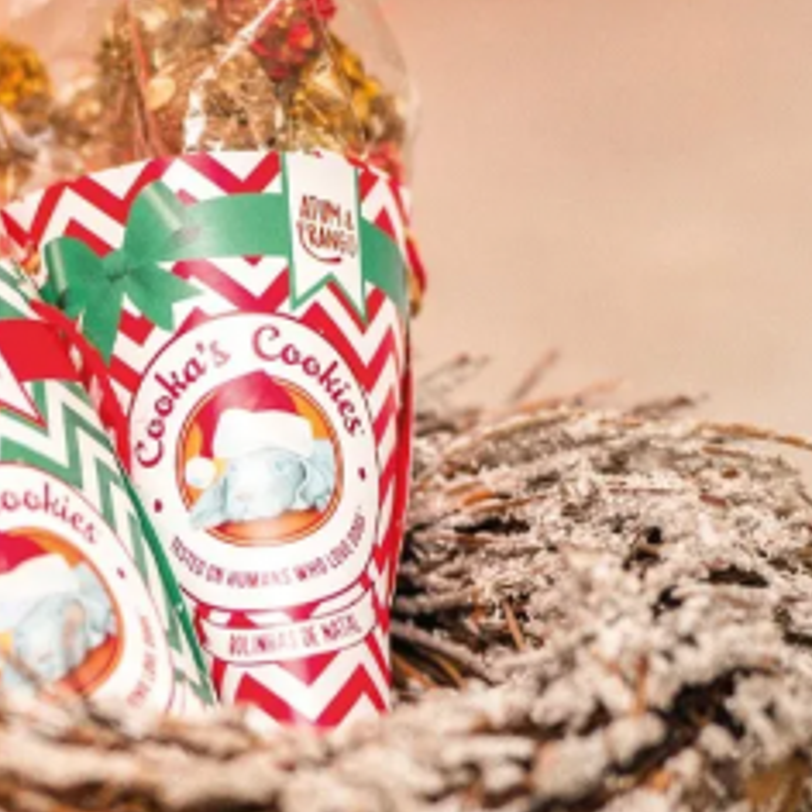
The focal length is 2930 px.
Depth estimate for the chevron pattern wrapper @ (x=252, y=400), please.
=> About 60.4 centimetres
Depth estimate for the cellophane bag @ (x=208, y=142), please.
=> About 62.3 centimetres
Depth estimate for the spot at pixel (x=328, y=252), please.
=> About 61.5 centimetres
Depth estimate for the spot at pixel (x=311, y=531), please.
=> About 60.1 centimetres
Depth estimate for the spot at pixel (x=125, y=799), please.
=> About 52.9 centimetres
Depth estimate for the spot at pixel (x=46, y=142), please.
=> About 65.7 centimetres
